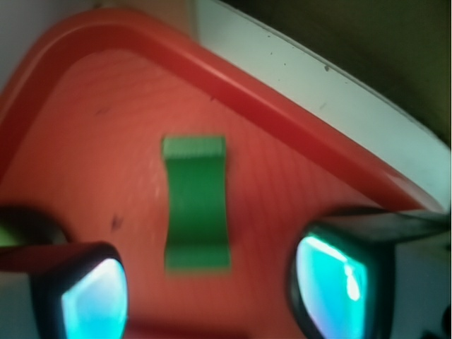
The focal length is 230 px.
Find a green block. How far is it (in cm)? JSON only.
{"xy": [197, 205], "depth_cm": 12.7}
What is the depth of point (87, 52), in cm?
14.1
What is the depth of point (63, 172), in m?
0.138
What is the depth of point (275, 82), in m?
0.145
